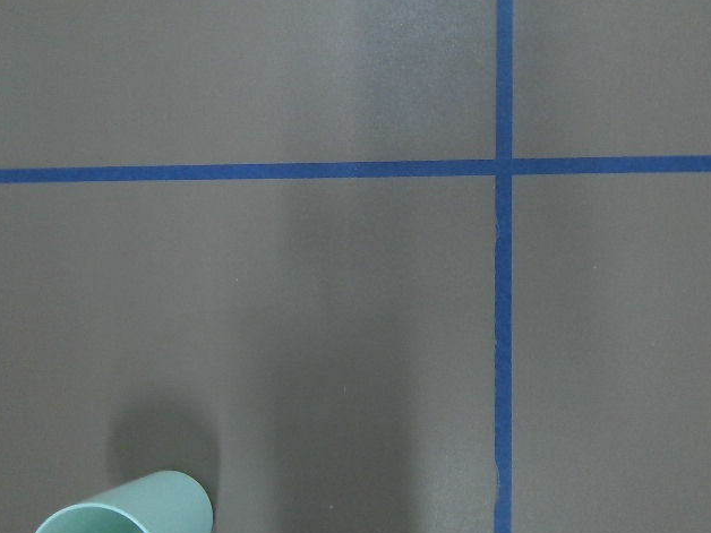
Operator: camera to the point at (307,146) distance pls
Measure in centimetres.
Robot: roughly 34.3 centimetres
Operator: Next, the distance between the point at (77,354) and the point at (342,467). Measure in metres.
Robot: roughly 0.194 metres
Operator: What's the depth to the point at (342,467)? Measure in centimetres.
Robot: roughly 33.0 centimetres
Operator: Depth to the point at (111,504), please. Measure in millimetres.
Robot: roughly 260 millimetres
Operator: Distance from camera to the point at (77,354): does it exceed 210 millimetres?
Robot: yes
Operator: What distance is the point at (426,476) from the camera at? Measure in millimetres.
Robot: roughly 324 millimetres
